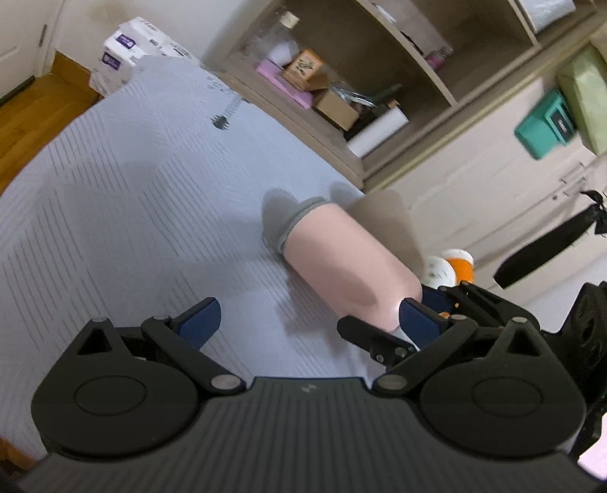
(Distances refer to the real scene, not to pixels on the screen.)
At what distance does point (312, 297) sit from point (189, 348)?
6.56 inches

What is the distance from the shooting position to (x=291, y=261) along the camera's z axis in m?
0.208

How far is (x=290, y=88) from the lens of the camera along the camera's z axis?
64.1cm

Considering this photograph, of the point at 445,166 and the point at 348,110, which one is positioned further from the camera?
the point at 348,110

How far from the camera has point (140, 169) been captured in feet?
0.558

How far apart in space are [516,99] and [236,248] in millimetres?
650

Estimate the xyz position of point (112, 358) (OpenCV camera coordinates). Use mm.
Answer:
(-53, 34, 57)

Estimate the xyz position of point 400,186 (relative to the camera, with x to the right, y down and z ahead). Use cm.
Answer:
(22.8, -11.5, 66.5)

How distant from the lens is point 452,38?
61.9cm

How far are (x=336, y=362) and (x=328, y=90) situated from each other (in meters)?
0.655

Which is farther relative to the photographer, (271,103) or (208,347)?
(271,103)

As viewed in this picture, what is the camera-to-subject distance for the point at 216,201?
0.689ft

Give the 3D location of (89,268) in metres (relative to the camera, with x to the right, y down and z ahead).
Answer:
(-0.117, 0.019, 0.116)

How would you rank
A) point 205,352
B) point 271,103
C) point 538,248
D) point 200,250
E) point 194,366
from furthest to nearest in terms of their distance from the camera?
1. point 538,248
2. point 271,103
3. point 200,250
4. point 205,352
5. point 194,366

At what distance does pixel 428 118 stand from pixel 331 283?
588mm

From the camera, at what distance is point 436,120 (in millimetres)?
585

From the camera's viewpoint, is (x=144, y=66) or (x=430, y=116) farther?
(x=430, y=116)

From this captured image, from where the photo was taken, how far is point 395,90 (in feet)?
2.492

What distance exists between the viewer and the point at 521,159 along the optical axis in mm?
550

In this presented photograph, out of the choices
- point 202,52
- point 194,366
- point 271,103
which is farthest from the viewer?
point 202,52

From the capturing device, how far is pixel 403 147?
65.2cm

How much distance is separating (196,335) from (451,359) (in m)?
0.098

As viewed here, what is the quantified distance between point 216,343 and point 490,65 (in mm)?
771
